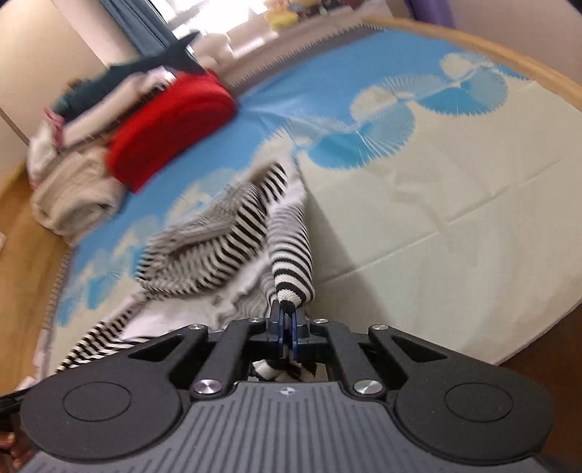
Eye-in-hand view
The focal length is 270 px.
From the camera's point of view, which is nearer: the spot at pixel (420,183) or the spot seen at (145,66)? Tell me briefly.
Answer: The spot at pixel (420,183).
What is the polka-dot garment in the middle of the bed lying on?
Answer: The garment there is striped, not polka-dot; it lies on the bed sheet.
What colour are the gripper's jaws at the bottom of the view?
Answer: Dark grey or black
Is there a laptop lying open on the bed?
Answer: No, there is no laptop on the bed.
